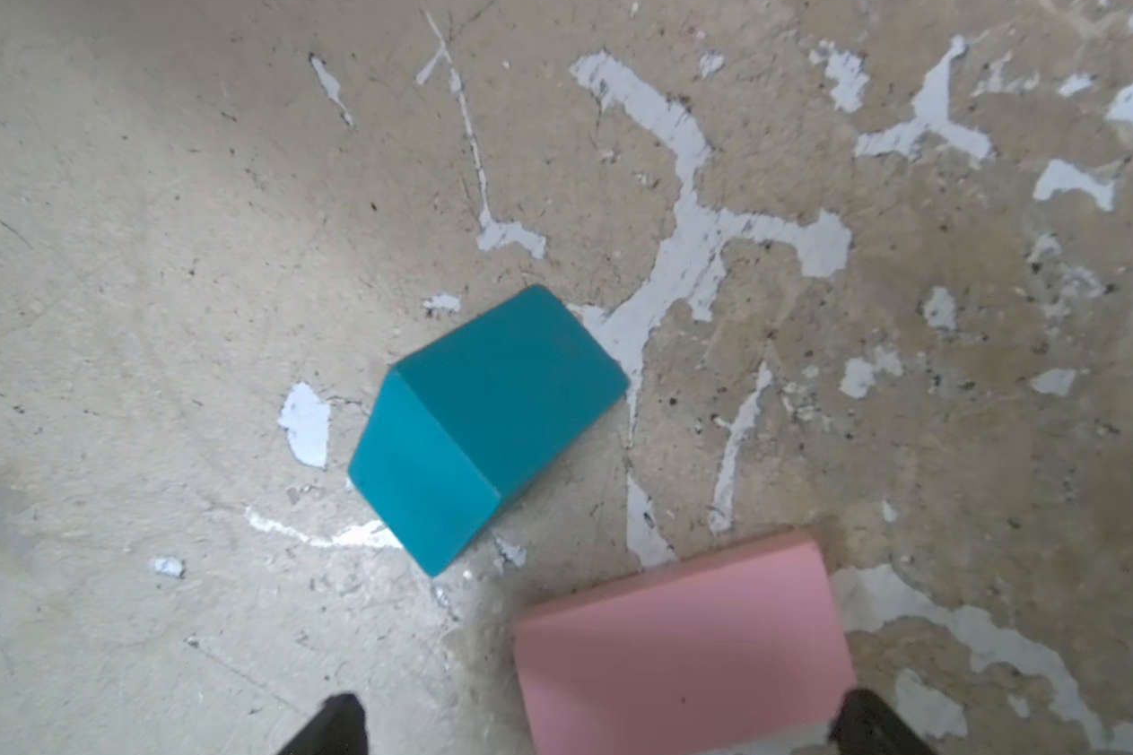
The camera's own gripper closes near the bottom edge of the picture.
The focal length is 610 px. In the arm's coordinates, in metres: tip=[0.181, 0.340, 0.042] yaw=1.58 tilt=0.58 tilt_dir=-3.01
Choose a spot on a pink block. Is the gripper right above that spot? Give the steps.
Pink block: at (692, 659)
Spot straight below the gripper: (598, 686)
Offset right in the image ≈ 0.017 m
Offset up in the image ≈ 0.005 m
Image right, in the arm's axes = (cos(yaw), sin(yaw)) = (cos(1.58), sin(1.58)) = (-0.009, 1.000)
Image up, in the arm's axes = (-sin(yaw), cos(yaw)) = (-1.000, -0.009)
Move = offset right * image right + offset up * image up = 0.017 * (-0.009, 1.000) + 0.005 * (-1.000, -0.009) = (-0.005, 0.017) m
Goal = tip + move = (0.181, 0.340) + (-0.005, 0.017) = (0.176, 0.357) m
Distance to move = sqrt((-0.005)^2 + 0.017^2) = 0.018 m
Lined up (within 0.02 m)? 0.018 < 0.02, so yes
